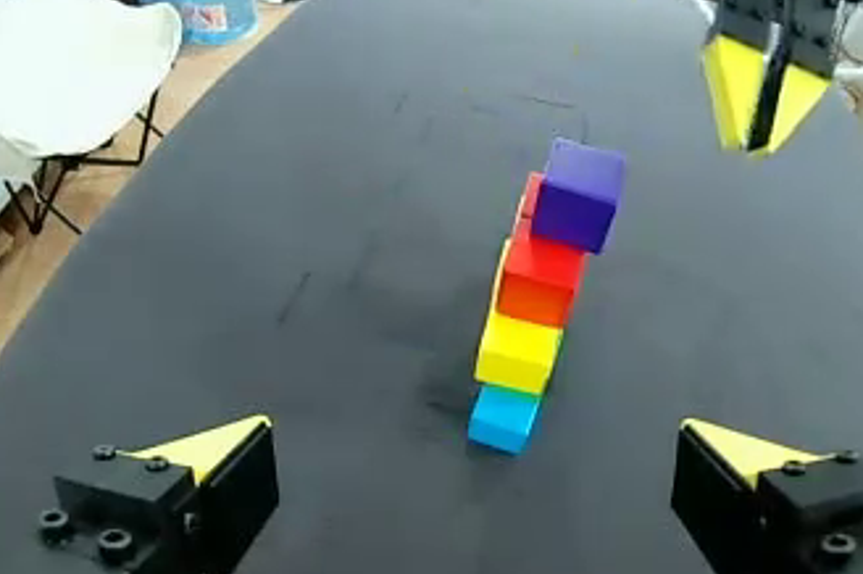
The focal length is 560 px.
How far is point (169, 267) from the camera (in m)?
0.34
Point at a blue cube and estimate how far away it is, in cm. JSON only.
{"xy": [503, 417], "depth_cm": 26.4}
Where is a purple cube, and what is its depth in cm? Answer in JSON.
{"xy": [580, 198], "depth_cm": 20.4}
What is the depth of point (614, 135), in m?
0.48
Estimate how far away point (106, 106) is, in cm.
103.4
